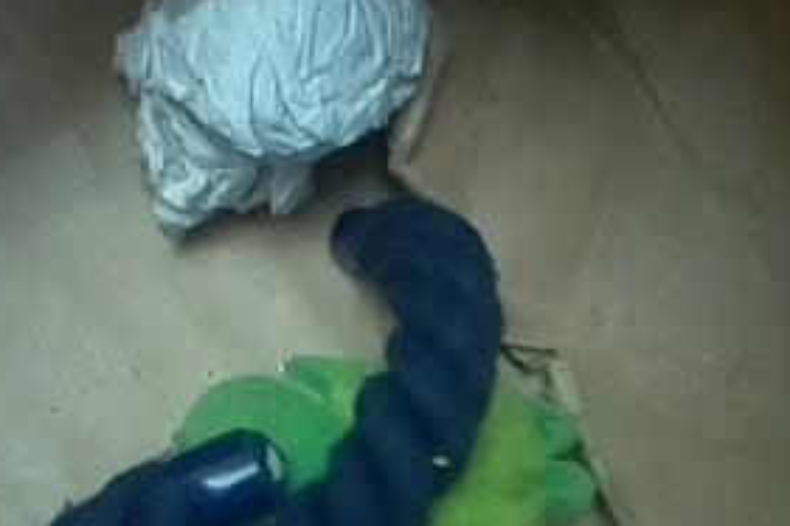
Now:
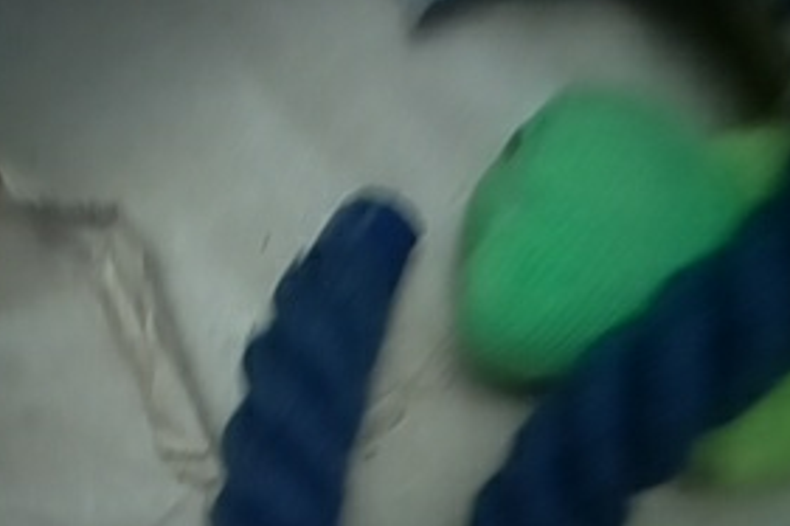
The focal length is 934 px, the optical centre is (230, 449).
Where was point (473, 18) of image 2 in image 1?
[226, 238]
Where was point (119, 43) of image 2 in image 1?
out of view
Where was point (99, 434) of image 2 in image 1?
out of view
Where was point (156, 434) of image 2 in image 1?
out of view
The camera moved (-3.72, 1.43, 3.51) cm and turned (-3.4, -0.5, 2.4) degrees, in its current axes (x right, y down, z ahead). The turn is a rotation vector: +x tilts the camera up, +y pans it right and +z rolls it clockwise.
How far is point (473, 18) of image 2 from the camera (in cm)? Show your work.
Match in image 1: (226, 238)
Lens distortion: too large to triangulate
Estimated depth ≈ 13.5 cm
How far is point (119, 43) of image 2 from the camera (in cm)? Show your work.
Match in image 1: out of view, so can't triangulate
Estimated depth ≈ 13.5 cm
